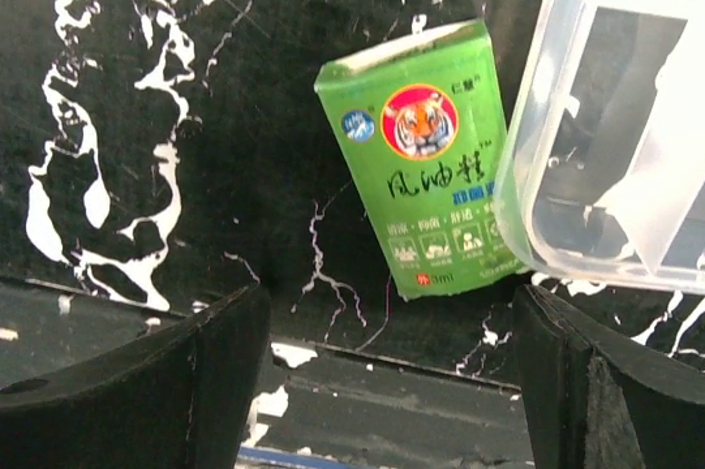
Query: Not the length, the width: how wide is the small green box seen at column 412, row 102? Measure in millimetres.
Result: Approx. 32 mm.
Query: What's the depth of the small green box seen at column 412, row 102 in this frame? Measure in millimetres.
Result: Approx. 98 mm.
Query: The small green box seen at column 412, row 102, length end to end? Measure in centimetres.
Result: Approx. 6.0 cm.
